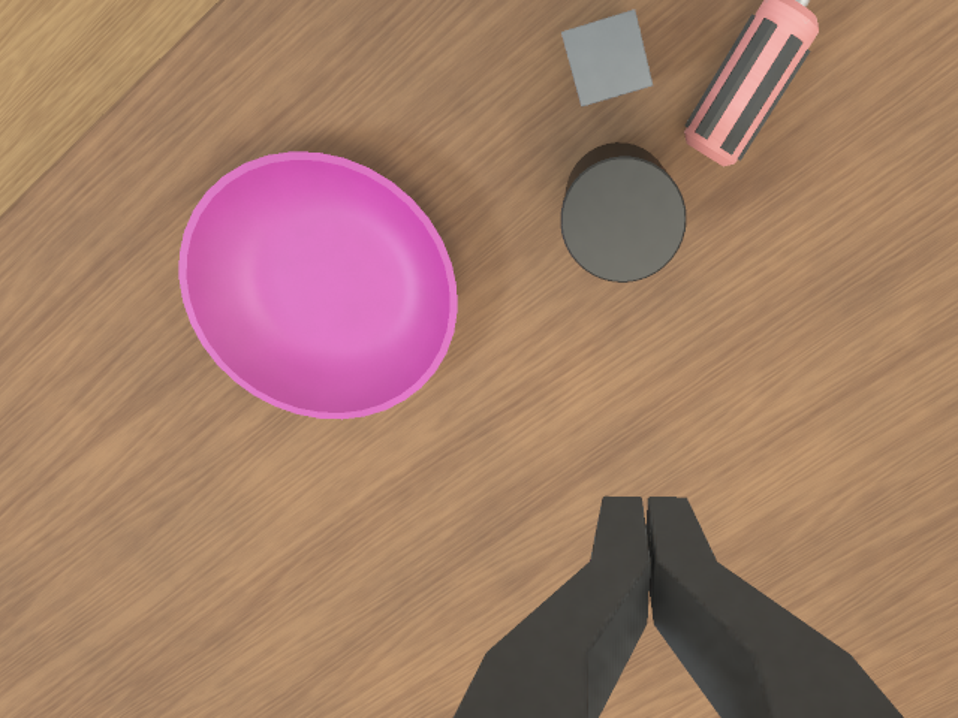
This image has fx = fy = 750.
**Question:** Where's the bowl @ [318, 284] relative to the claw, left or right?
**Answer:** left

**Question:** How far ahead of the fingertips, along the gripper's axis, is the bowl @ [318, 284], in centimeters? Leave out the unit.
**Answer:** 21.1

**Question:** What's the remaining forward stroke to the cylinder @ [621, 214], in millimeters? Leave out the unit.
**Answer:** 158

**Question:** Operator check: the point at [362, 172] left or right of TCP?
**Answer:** left

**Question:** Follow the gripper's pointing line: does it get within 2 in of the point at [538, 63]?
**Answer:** no

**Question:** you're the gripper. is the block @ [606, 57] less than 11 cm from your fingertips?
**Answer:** no

